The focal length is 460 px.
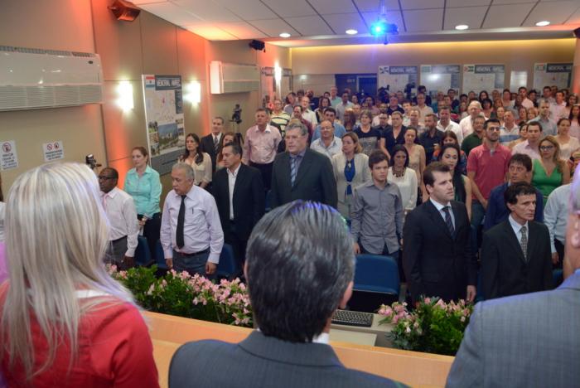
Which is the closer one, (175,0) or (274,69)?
(175,0)

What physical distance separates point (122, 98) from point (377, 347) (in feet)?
17.5

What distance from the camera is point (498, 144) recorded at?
553 centimetres

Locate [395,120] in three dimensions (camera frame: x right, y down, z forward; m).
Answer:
(1.55, -1.07, 6.77)

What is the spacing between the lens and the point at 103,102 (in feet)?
18.7

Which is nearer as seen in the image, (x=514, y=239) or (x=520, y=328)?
(x=520, y=328)

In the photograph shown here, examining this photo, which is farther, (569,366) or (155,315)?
(155,315)

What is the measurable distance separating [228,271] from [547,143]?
11.9 ft

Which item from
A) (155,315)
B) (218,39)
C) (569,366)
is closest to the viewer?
(569,366)

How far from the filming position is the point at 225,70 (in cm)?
927

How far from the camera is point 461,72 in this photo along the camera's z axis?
44.4ft

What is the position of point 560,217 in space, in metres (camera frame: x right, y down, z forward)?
(2.38, 0.21, 4.07)

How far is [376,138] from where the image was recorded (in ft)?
22.8

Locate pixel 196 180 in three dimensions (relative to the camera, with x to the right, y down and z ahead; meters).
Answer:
(-1.27, -0.19, 6.30)

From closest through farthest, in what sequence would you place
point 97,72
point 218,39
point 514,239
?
point 514,239 → point 97,72 → point 218,39

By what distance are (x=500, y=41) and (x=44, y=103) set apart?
482 inches

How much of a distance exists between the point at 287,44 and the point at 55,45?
28.0ft

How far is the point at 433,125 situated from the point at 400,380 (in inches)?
205

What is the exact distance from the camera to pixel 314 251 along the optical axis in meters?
0.86

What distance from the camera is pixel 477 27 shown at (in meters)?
8.44

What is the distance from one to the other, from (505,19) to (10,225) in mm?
8320

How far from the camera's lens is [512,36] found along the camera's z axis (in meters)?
11.2

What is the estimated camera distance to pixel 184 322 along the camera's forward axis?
2430 millimetres
